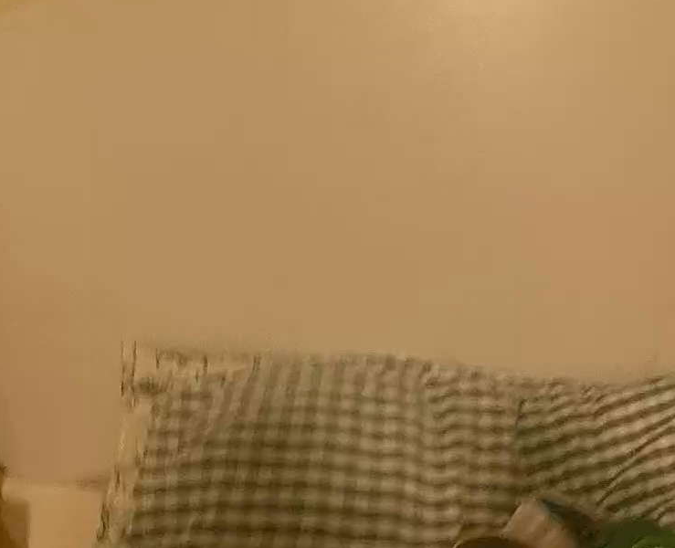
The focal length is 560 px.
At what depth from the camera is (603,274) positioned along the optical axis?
0.499 metres

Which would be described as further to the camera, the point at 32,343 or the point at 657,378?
the point at 32,343

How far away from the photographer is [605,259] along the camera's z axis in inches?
19.40

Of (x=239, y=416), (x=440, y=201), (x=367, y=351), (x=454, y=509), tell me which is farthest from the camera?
(x=367, y=351)

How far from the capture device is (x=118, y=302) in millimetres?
552

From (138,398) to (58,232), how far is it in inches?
7.56

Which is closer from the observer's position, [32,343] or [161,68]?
[161,68]

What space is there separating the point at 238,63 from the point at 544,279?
1.112 feet

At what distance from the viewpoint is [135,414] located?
54.8 centimetres

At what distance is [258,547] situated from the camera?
14.72 inches

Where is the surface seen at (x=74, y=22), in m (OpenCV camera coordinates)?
(-0.244, -0.245, 0.445)

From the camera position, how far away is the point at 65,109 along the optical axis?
47.7cm

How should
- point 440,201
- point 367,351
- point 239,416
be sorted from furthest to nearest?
1. point 367,351
2. point 440,201
3. point 239,416

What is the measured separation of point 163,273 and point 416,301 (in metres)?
0.246

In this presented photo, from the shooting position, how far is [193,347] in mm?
564

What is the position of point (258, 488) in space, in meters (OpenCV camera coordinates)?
(-0.063, 0.159, 0.403)

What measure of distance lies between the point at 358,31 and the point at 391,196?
149mm

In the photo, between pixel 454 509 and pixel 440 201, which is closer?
pixel 454 509

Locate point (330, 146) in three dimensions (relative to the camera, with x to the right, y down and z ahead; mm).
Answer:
(-8, -111, 481)

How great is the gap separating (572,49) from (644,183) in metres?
0.140

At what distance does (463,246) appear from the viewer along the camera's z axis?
504 mm

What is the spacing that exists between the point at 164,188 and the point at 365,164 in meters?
0.183

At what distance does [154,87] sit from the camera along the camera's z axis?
0.469 meters
